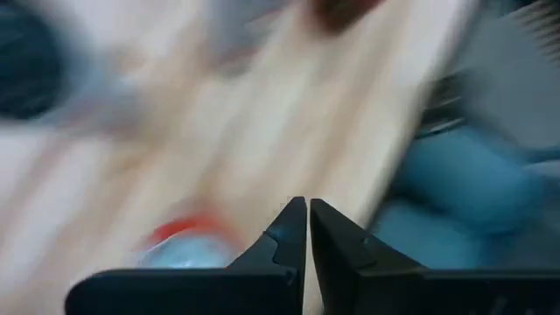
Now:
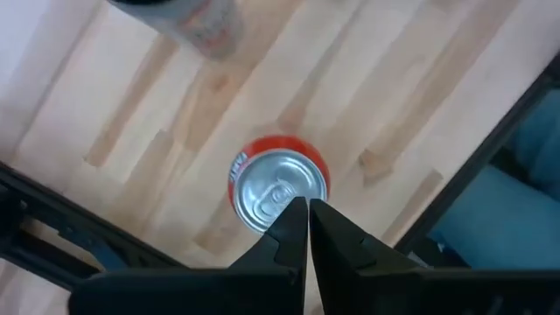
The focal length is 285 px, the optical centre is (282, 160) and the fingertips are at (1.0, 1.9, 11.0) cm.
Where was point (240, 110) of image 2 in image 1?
[148, 190]
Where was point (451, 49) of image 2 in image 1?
[342, 109]
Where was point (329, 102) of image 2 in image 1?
[239, 173]
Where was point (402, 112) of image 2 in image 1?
[309, 171]
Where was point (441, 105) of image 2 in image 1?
[342, 159]
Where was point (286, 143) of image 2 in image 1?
[197, 221]
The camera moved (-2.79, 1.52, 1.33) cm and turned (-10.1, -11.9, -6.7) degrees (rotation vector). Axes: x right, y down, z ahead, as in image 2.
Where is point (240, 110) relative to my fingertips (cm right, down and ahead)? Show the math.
Same point in image 1: (148, 190)
Lens distortion: small
Corrected for the turn = (148, 190) rotated by (10.1, 11.9, 6.7) degrees = (215, 128)
Disparity in x = 215 - 240 = -25 px
Pixels from centre = 215 - 282 = -67 px
Depth = (focal length × move right - pixels from centre × move ahead) / disparity = (285 × (-2.79) - (-67) × 1.33) / (-25) = (-795.15 - (-89.11)) / (-25) = -706.04 / (-25) = 28.2 cm
Right of the camera = (x - centre x) × depth / focal length = (240 - 282) × 28.2 / 285 = -4.2 cm
Down from the camera = (y - centre y) × depth / focal length = (110 - 160) × 28.2 / 285 = -4.9 cm
Offset = (right, down, depth) - fingertips = (-4.2, -4.9, 28.2) - (1.0, 1.9, 11.0) = (-5.2, -6.8, 17.2) cm
Would the fingertips close on that exact spot? no
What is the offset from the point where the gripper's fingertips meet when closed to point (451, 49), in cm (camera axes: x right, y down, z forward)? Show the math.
Same point in image 1: (342, 109)
Lens distortion: small, but there's too little parallax to triangulate reliably
Depth ≈ 28.2 cm
Right of the camera ≈ 17.0 cm
Down from the camera ≈ -11.1 cm
Offset = (right, down, depth) - fingertips = (17.0, -11.1, 28.2) - (1.0, 1.9, 11.0) = (16.0, -13.0, 17.2) cm
Would the fingertips close on that exact spot? no
